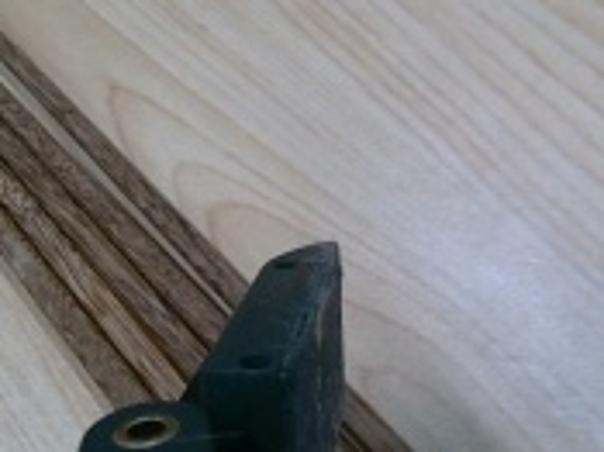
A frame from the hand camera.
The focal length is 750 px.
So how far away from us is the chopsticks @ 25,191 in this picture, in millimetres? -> 173
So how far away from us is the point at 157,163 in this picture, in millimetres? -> 177
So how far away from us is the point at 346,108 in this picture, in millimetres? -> 179
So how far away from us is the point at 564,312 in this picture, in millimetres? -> 141
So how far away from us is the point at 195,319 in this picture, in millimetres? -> 147
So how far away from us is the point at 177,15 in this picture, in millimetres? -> 205
